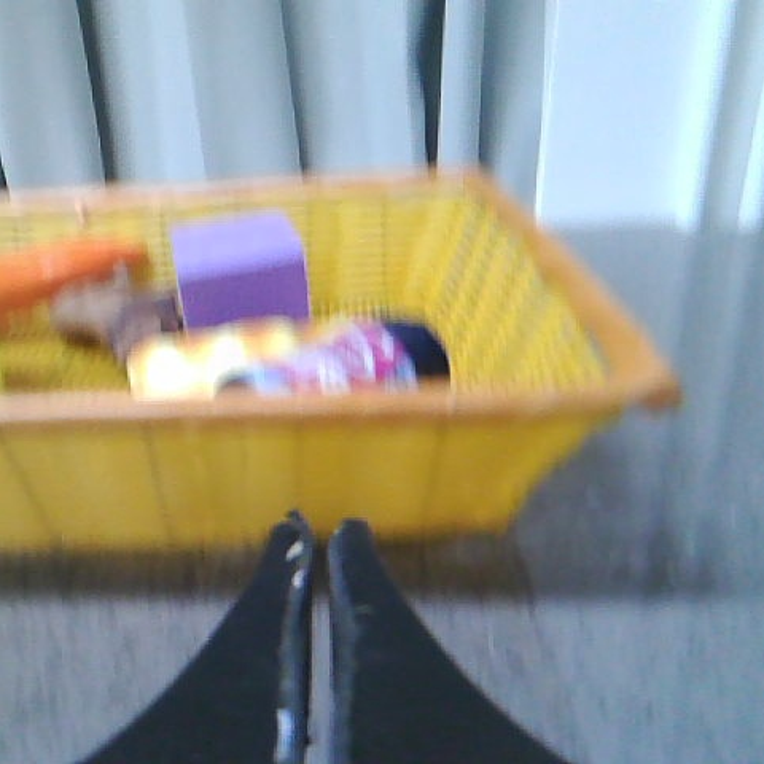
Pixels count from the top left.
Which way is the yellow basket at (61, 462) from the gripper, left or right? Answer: left
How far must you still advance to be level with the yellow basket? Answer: approx. 4.1 inches
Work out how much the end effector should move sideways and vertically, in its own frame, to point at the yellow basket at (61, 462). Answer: left: 2.8 inches, down: 1.4 inches
